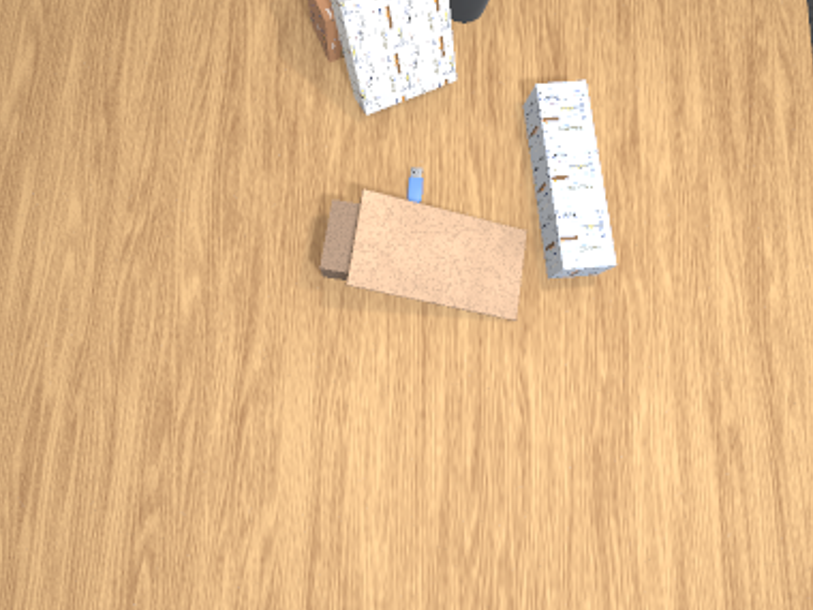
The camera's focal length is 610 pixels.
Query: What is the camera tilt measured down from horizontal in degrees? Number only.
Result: 81
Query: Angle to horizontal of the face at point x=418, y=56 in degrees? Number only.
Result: 58
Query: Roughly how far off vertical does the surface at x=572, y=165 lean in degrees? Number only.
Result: 90
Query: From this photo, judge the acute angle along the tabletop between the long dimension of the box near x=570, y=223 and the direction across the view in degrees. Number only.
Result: 85
